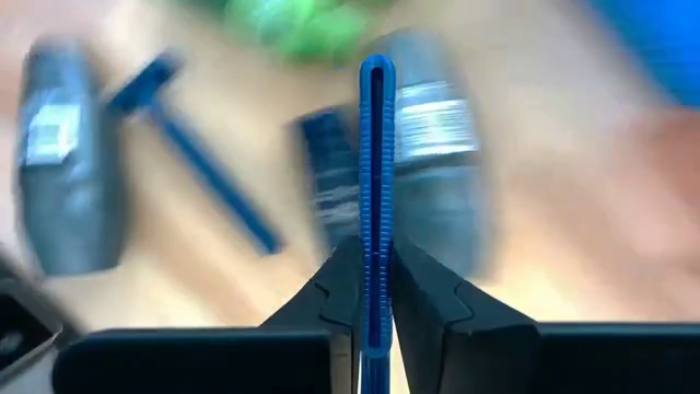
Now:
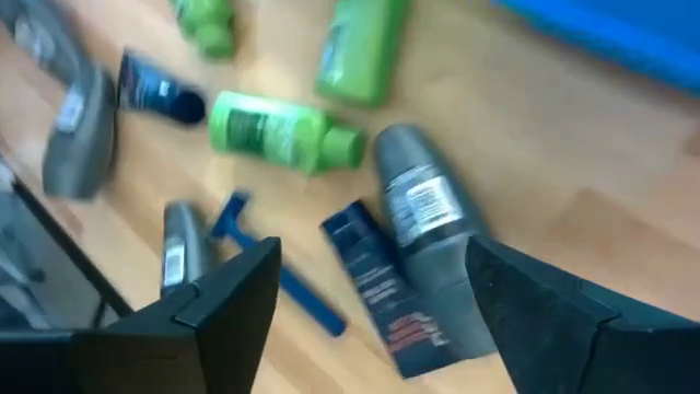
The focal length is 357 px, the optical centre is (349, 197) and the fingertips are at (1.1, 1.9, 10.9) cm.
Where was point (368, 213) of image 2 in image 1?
[347, 123]
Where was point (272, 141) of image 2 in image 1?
[243, 1]
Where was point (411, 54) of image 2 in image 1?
out of view
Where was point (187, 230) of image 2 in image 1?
[74, 88]
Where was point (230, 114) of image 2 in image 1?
out of view
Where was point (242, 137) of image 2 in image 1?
out of view
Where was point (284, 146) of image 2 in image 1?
[261, 11]
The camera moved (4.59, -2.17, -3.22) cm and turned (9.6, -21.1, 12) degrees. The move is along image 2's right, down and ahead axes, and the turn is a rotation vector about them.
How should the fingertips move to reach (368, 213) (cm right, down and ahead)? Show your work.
In image 1: (347, 123)
Lens distortion: small
With the camera's turn undone = (347, 123) rotated by (-9.6, 21.1, -12) degrees = (472, 169)
Shift in x = 472 - 368 = 104 px
Pixels from centre = 472 - 349 = 123 px
Depth = (focal length * move right - pixels from centre * move ahead) / shift = (357 * 4.59 - 123 * (-3.22)) / 104 = (1638.63 - (-396.06)) / 104 = 2034.69 / 104 = 19.6 cm
Right of the camera = (x - centre x) * depth / focal length = (368 - 349) * 19.6 / 357 = 1.0 cm
Down from the camera = (y - centre y) * depth / focal length = (213 - 197) * 19.6 / 357 = 0.9 cm
Offset = (right, down, depth) - fingertips = (1.0, 0.9, 19.6) - (1.1, 1.9, 10.9) = (-0.1, -1.0, 8.7) cm
If I closed now, would that point be between the fingertips? no
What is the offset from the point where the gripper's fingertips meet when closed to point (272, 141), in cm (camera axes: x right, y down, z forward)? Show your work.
In image 1: (243, 1)
Lens distortion: small
With the camera's turn undone = (243, 1) rotated by (-9.6, 21.1, -12) degrees = (351, 91)
Shift in x = 351 - 272 = 79 px
Pixels from centre = 351 - 349 = 2 px
Depth = (focal length * move right - pixels from centre * move ahead) / shift = (357 * 4.59 - 2 * (-3.22)) / 79 = (1638.63 - (-6.44)) / 79 = 1645.07 / 79 = 20.8 cm
Right of the camera = (x - centre x) * depth / focal length = (272 - 349) * 20.8 / 357 = -4.5 cm
Down from the camera = (y - centre y) * depth / focal length = (141 - 197) * 20.8 / 357 = -3.3 cm
Offset = (right, down, depth) - fingertips = (-4.5, -3.3, 20.8) - (1.1, 1.9, 10.9) = (-5.6, -5.2, 9.9) cm
If I closed now, would that point be between the fingertips? no
